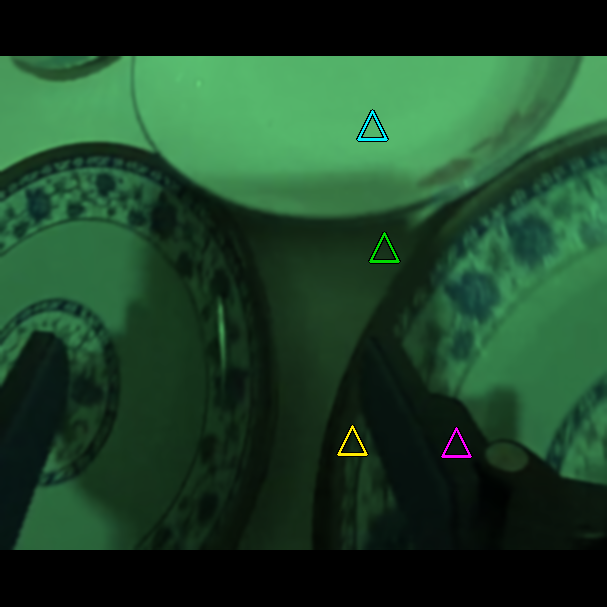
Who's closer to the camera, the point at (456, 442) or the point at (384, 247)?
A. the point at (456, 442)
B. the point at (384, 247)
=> A.
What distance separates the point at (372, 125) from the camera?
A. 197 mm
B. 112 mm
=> A.
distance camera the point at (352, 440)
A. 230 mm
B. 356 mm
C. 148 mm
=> C.
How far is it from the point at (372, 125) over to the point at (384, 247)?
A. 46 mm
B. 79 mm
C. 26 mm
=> A.
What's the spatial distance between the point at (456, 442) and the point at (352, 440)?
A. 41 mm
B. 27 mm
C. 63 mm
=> C.
